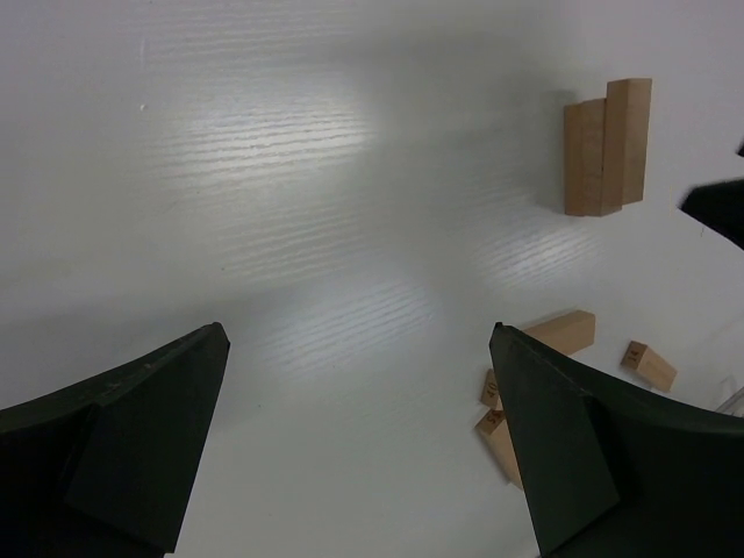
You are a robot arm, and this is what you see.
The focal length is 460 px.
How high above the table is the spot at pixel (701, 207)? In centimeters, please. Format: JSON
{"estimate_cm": 10.1}
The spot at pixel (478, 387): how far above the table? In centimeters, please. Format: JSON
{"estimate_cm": 0.0}
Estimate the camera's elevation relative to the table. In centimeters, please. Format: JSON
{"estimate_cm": 20.8}
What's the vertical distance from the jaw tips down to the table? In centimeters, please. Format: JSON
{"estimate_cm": 8.4}
